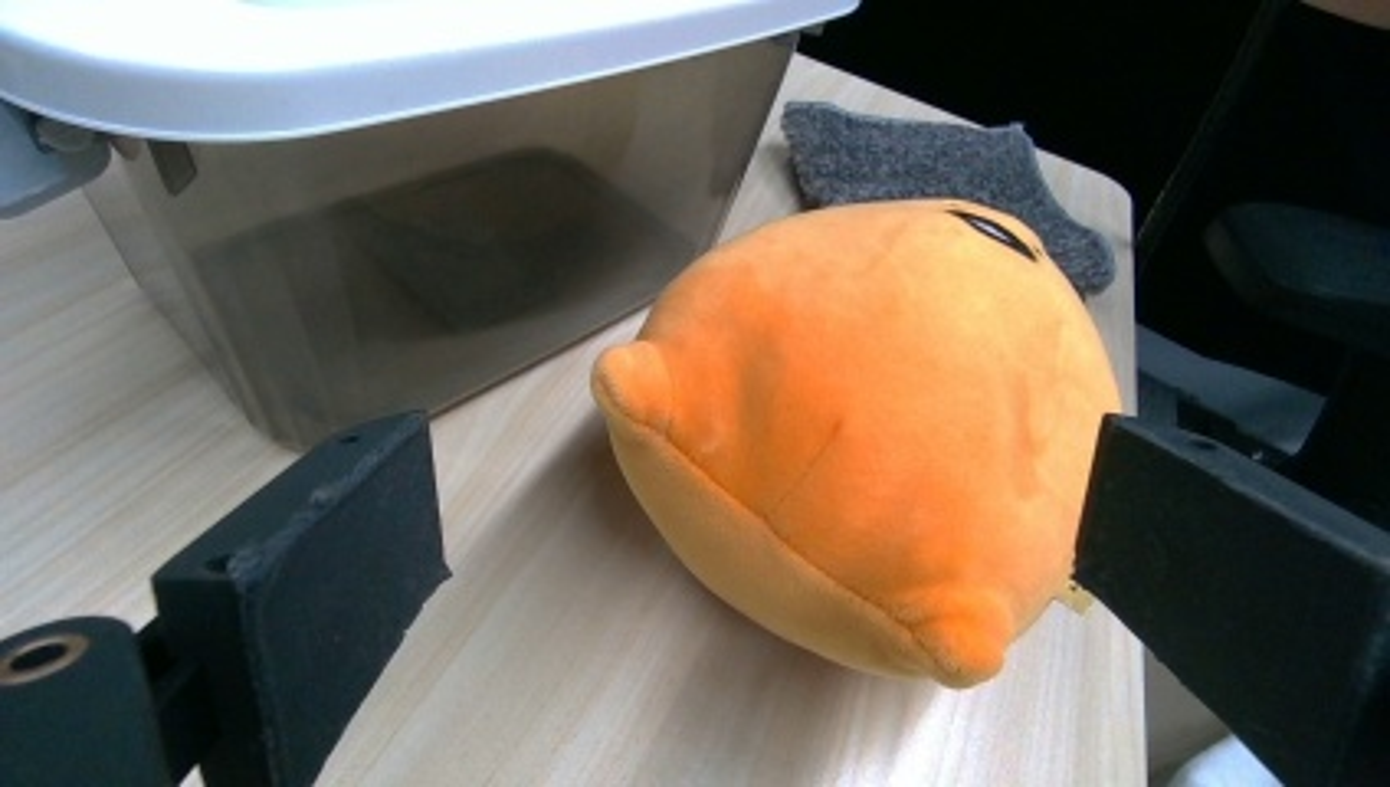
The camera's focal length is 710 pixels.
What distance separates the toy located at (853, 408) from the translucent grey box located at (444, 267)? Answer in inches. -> That's roughly 4.8 inches.
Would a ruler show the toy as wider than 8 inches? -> no
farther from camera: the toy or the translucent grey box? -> My answer is the translucent grey box.
